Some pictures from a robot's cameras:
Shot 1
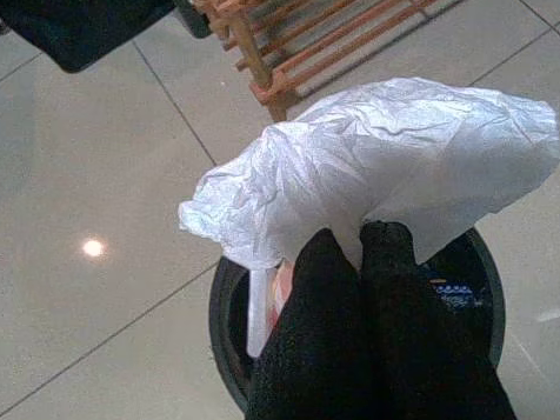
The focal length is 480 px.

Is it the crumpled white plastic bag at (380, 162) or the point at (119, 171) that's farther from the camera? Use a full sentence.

Of the crumpled white plastic bag at (380, 162) and the point at (119, 171), the more remote from the camera is the point at (119, 171).

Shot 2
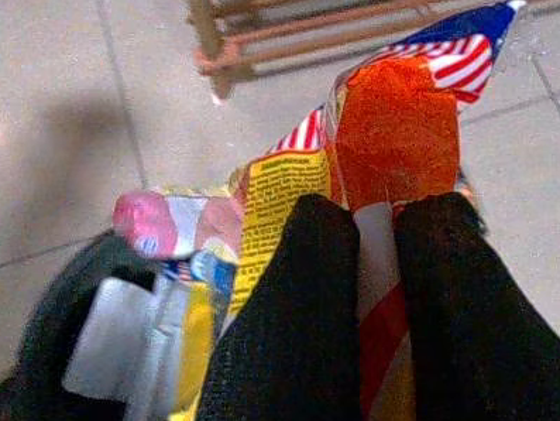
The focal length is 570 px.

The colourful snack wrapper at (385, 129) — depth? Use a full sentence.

The range from the camera to the colourful snack wrapper at (385, 129) is 11.1 cm.

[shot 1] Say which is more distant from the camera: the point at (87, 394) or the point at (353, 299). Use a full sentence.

For the point at (87, 394) versus the point at (353, 299), the deeper object is the point at (87, 394).

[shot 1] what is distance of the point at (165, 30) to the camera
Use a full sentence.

Seen from the camera, the point at (165, 30) lies at a depth of 87.8 cm.

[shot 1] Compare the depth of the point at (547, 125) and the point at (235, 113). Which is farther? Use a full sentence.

For the point at (547, 125) versus the point at (235, 113), the deeper object is the point at (235, 113).

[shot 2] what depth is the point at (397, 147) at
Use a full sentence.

The point at (397, 147) has a depth from the camera of 11.0 cm.

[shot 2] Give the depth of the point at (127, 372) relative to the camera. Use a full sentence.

Measured from the camera, the point at (127, 372) is 51.9 cm away.

